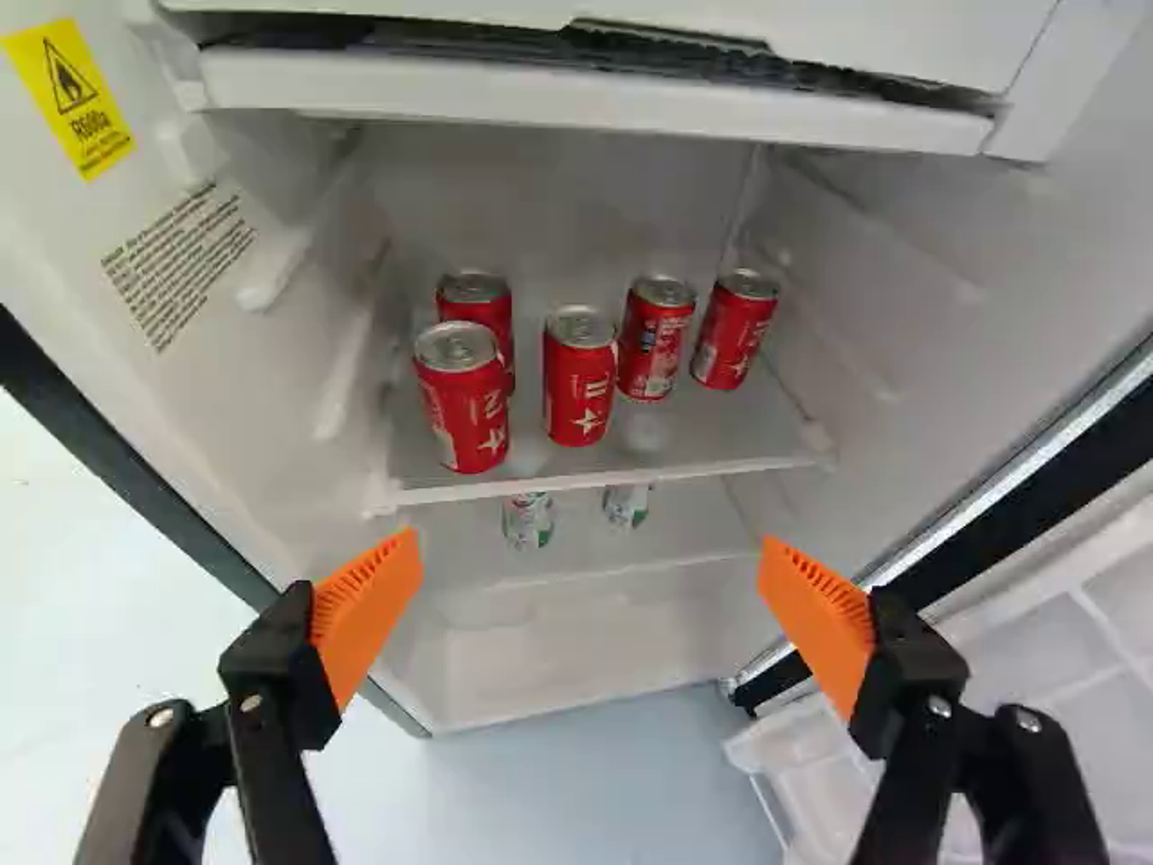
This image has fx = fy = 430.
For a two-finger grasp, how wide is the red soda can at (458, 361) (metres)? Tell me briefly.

roughly 0.053 m

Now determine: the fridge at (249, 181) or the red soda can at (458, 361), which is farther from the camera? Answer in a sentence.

It would be the red soda can.

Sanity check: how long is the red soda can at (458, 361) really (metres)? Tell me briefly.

Looks like 0.108 m.

